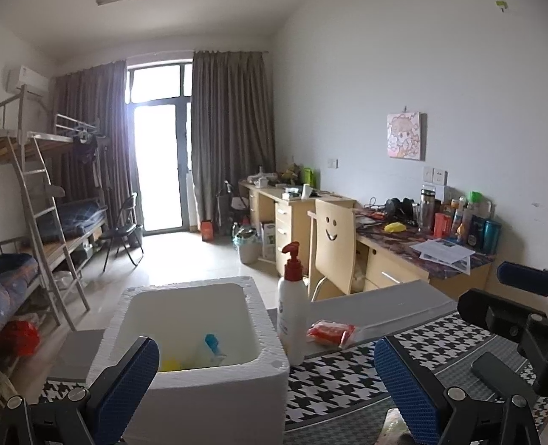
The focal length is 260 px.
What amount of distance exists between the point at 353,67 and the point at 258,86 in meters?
2.04

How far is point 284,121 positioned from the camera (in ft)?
10.80

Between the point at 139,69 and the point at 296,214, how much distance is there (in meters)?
3.31

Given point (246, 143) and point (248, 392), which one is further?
point (246, 143)

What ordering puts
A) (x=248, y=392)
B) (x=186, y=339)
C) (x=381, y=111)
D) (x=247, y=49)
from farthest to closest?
(x=247, y=49) > (x=381, y=111) > (x=186, y=339) > (x=248, y=392)

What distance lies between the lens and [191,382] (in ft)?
0.52

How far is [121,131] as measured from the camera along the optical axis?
2.98 meters

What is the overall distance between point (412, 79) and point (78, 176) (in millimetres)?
3887

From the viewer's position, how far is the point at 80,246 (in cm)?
234.0

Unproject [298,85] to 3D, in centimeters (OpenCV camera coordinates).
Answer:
(29.2, -159.9, 273.0)

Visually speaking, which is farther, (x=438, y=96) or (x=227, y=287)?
(x=438, y=96)

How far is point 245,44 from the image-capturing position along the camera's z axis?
3262 mm

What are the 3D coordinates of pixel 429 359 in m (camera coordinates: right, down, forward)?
(0.278, 0.228, 0.353)

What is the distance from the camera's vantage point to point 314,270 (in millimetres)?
1588

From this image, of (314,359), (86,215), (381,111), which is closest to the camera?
(314,359)

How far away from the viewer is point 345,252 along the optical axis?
1174mm

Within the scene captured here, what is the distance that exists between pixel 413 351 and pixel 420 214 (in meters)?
0.98

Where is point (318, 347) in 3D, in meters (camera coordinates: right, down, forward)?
(0.079, 0.213, 0.409)

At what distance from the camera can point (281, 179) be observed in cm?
297.9

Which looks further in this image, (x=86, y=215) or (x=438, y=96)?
(x=86, y=215)

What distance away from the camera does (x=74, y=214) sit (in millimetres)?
2546

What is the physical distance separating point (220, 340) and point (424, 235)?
3.664ft

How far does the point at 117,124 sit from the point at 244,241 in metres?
2.44
